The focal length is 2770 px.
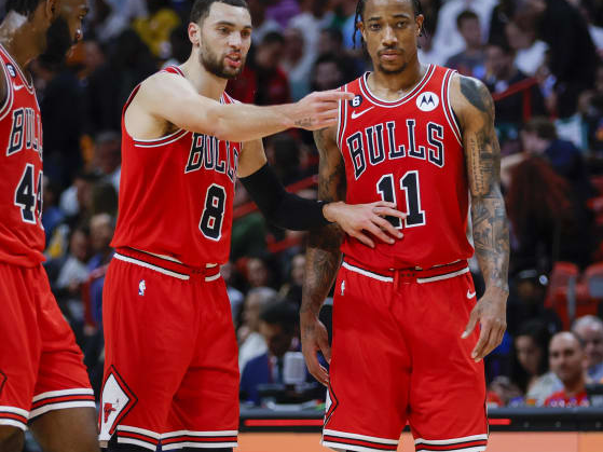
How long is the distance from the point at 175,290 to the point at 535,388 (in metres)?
7.19

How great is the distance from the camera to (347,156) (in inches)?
416

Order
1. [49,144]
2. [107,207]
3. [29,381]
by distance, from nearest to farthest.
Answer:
[29,381], [107,207], [49,144]

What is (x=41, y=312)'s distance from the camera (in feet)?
31.1

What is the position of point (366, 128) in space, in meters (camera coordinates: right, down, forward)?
(0.24, -0.36, 10.42)

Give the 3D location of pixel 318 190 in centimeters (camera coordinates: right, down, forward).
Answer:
(7, -14, 1109)

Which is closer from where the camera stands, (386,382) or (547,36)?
(386,382)

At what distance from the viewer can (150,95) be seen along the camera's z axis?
10308 mm

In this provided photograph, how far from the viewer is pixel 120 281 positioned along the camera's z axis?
10484mm

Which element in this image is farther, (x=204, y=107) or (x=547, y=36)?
(x=547, y=36)

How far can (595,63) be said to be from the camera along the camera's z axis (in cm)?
2585

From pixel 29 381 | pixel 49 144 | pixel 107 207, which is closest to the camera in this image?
pixel 29 381

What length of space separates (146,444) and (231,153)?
128 centimetres

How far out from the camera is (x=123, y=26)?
3324cm

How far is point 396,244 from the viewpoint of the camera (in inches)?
403

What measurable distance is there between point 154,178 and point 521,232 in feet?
36.8

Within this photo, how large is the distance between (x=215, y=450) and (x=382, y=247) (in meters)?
0.98

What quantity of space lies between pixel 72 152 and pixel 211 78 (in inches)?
747

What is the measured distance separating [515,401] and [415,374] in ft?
21.4

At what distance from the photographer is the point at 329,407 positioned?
10280 mm

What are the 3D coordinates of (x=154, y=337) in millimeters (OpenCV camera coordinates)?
(-541, 410, 10219)

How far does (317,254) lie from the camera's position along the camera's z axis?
1098 centimetres

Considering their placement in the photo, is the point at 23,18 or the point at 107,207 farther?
the point at 107,207
